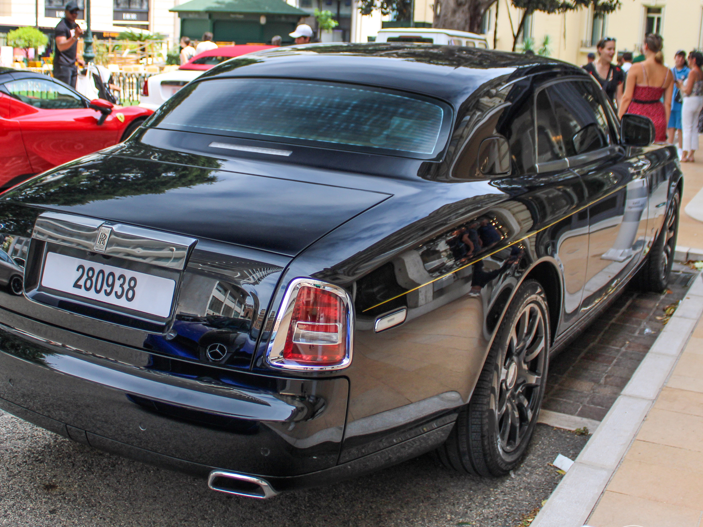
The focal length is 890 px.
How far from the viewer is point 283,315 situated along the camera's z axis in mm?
2494

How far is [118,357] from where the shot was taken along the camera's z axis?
2652 mm

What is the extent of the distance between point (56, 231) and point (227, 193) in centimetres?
57

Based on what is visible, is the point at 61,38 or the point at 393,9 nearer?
the point at 61,38

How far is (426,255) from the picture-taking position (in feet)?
9.22

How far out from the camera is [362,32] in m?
65.6

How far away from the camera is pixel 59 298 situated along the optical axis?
2.79 metres

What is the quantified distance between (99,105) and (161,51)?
26.9 m

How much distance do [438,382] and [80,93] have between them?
22.9ft

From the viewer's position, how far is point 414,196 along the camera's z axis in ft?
9.98

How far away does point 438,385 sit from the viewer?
292cm

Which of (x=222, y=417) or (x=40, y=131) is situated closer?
(x=222, y=417)

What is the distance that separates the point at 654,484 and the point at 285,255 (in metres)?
1.79

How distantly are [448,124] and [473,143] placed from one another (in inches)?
4.9

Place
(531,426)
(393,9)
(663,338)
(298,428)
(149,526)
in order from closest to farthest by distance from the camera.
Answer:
(298,428)
(149,526)
(531,426)
(663,338)
(393,9)

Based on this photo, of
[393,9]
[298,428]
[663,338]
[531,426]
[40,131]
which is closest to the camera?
[298,428]

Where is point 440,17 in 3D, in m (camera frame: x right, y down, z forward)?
(2.37, -6.58, 23.69)

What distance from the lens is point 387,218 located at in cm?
282

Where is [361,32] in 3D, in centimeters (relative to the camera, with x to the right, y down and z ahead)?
(76, -1708, 6551)

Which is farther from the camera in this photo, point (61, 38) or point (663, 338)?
point (61, 38)

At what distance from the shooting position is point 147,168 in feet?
10.7

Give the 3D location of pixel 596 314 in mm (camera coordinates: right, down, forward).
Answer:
(1265, 261, 4677)

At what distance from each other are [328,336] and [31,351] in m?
0.99
